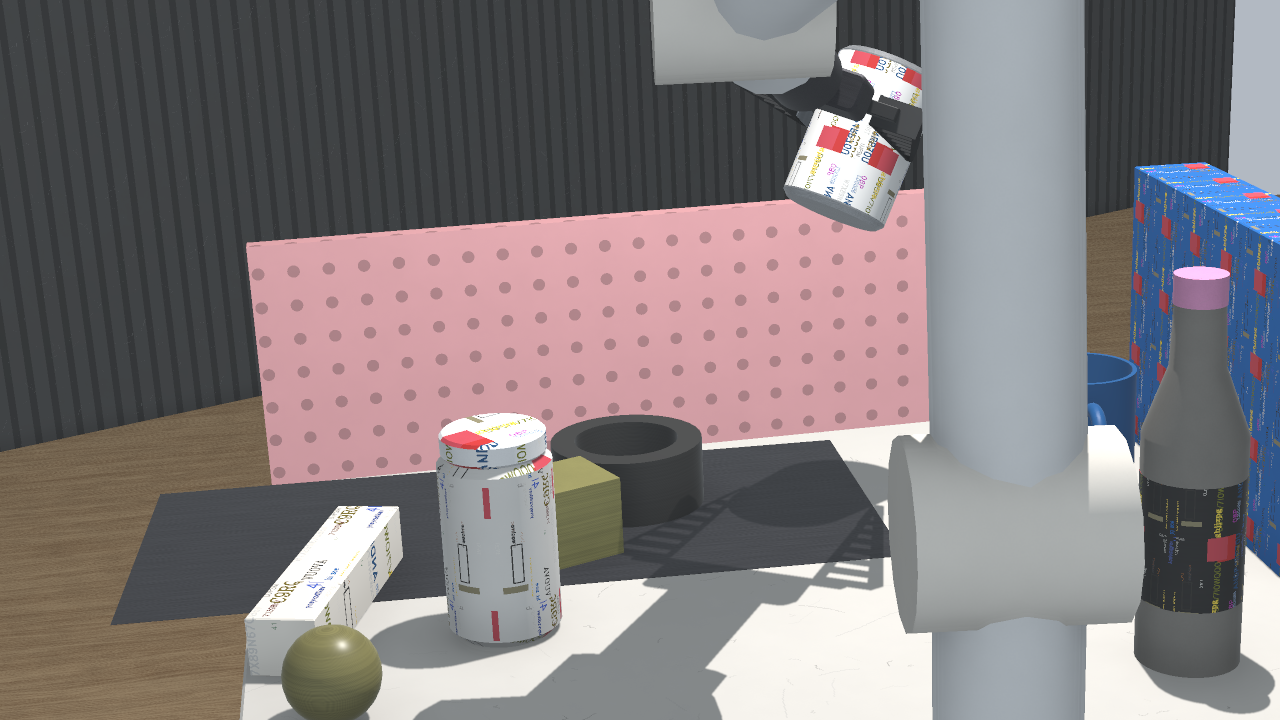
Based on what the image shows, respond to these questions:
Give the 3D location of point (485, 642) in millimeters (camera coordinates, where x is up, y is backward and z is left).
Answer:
(-173, -1153, 95)

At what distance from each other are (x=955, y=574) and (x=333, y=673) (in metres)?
0.403

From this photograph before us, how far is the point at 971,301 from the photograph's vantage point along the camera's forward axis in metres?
0.785

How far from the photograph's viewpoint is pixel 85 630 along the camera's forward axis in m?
3.306

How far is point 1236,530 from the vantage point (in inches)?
41.62

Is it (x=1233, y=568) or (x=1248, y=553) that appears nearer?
(x=1233, y=568)

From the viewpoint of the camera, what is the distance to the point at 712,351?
1.847 meters

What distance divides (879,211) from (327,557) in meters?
0.432

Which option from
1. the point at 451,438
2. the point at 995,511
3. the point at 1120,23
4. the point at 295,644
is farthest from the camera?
the point at 1120,23

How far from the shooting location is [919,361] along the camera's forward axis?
6.188 ft

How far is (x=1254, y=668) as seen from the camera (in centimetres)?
108.5

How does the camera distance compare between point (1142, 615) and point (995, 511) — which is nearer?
point (995, 511)

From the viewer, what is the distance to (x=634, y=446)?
142.1 cm

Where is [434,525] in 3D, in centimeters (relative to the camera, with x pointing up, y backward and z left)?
(-12.0, -136.2, 14.9)

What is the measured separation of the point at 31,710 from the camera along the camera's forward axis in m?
3.015

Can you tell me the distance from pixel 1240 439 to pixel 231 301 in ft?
12.169

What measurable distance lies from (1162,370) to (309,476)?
830 millimetres
